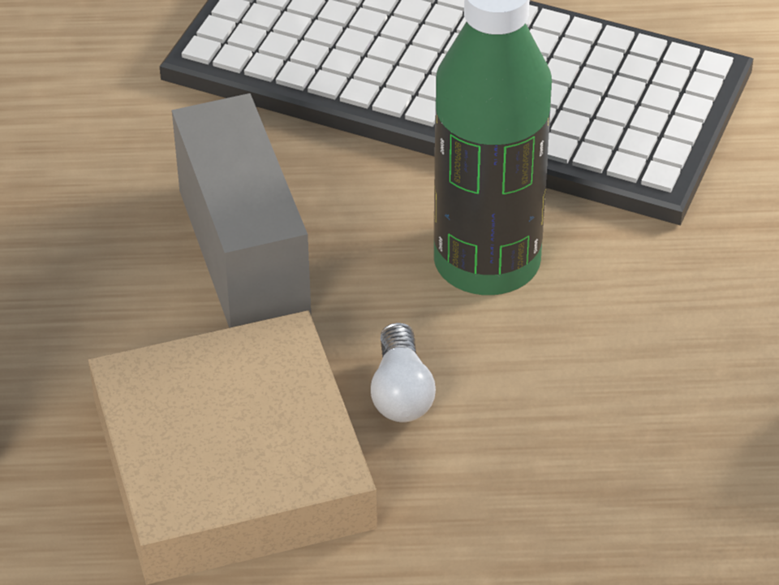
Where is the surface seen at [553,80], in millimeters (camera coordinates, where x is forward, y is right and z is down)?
(1262, 89, -115)

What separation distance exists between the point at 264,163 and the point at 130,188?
10.4cm

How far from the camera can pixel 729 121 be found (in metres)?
1.262

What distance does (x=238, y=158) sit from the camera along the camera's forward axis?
116.1 cm

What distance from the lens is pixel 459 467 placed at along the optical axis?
1.098 m

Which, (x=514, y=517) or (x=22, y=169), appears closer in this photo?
(x=514, y=517)

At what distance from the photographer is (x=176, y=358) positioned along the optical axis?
1.105 metres

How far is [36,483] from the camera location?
1092 millimetres

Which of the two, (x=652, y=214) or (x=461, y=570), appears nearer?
(x=461, y=570)

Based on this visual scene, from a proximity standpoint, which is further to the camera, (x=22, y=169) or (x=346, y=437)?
(x=22, y=169)

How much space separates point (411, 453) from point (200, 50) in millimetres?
296

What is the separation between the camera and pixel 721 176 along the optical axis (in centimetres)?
123.3

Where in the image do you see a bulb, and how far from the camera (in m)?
[402,377], 1.097 m

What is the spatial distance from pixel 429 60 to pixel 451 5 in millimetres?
50

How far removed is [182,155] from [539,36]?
0.226 meters

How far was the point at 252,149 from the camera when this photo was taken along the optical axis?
3.821 feet

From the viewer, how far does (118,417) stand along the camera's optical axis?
42.52 inches

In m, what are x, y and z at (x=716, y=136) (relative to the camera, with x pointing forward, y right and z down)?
(1.236, 0.174, -0.083)

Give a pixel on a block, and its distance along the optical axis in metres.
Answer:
(242, 210), 1.135 metres
